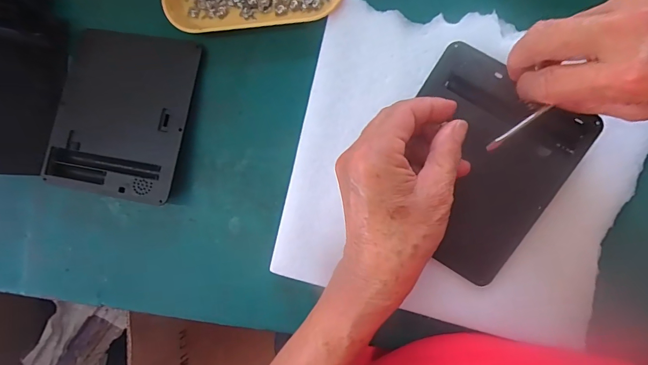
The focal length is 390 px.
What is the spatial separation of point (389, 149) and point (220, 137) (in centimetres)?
15.3

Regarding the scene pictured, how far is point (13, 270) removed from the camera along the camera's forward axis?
1.092 ft

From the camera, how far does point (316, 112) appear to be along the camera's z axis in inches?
11.55

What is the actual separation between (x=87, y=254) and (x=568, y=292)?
37.6cm

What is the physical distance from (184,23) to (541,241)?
31.9cm

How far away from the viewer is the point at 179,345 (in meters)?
0.495

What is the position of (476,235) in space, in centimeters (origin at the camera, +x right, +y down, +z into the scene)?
(10.8, 3.8, 27.7)

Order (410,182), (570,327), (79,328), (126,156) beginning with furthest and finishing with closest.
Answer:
(79,328) → (126,156) → (570,327) → (410,182)

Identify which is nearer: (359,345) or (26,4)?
(359,345)

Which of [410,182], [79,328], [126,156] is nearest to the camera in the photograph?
[410,182]

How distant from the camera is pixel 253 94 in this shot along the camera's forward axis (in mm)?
308

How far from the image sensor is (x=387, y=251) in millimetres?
215

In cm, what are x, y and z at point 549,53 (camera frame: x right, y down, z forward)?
(12.0, -6.8, 21.2)

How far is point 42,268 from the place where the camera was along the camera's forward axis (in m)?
0.322

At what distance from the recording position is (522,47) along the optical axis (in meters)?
0.222

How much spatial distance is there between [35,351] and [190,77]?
841 mm

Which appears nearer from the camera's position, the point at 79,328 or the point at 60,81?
the point at 60,81

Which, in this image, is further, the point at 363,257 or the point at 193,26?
the point at 193,26

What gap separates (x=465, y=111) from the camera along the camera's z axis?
0.273m

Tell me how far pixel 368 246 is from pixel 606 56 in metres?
0.148

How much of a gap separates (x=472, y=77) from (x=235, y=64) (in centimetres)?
17.9

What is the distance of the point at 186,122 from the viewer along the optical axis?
0.306 m

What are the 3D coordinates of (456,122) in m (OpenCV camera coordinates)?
(0.083, -0.038, 0.246)
